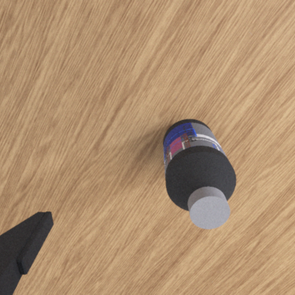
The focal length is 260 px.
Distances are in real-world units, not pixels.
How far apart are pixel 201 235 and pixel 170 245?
1.95 inches

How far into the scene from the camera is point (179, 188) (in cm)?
21.6

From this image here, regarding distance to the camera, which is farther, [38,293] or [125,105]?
[38,293]

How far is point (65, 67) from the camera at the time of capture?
287 mm

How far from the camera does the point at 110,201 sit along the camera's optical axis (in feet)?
1.167

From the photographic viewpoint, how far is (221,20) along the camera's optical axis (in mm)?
264

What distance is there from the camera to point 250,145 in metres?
0.318

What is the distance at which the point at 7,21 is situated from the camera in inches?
10.66

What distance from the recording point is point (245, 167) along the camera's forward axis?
1.081 feet

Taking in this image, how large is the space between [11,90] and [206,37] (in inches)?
8.85

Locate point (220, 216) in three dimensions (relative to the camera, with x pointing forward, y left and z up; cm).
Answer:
(19.3, -5.5, -5.2)

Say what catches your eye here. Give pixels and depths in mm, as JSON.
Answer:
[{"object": "bottle", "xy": [198, 173], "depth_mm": 208}]

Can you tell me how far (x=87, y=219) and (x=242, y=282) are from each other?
26.6 centimetres

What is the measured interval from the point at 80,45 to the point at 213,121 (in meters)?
0.171

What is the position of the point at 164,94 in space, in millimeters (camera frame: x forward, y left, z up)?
(296, -19, 61)

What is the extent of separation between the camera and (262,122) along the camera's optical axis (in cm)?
30.5

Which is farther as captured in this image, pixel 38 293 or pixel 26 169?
pixel 38 293
